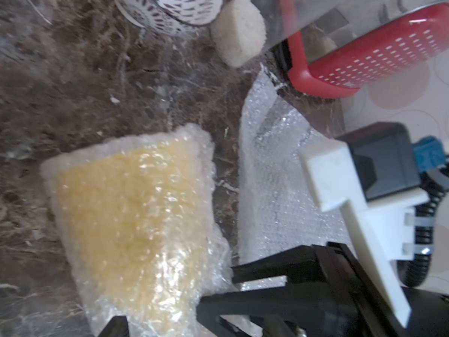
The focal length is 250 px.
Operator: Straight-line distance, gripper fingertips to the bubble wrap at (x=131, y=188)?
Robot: 0.077m.
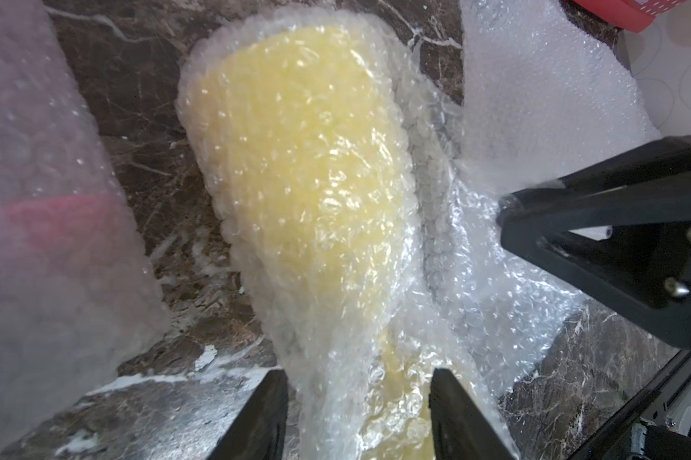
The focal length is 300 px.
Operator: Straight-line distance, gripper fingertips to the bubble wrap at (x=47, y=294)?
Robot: 0.088m.
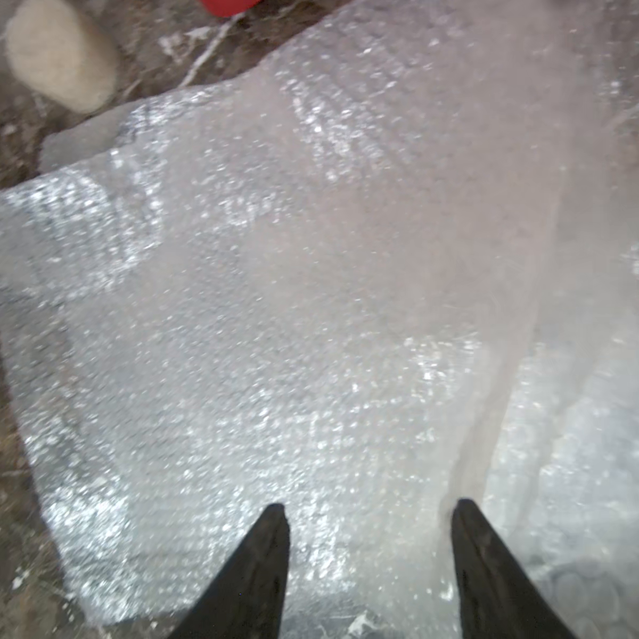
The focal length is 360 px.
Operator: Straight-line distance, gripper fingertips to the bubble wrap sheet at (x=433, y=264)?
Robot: 0.154m.
